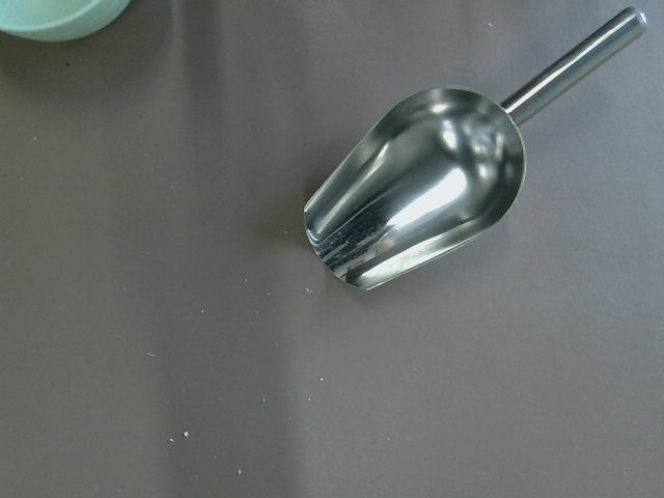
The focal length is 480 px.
Question: What depth does the camera see point column 3, row 385 at? Roughly is fine.
Answer: About 0.34 m

Question: what is distance of the metal scoop near column 415, row 187 to the camera
Roughly is fine.
Answer: About 0.31 m

Question: I'd like the distance from the camera to point column 34, row 172. Roughly is fine.
Answer: About 0.34 m

Question: Does the gap between the lens and point column 402, row 185 exceed 0.5 m? Yes or no?
Answer: No

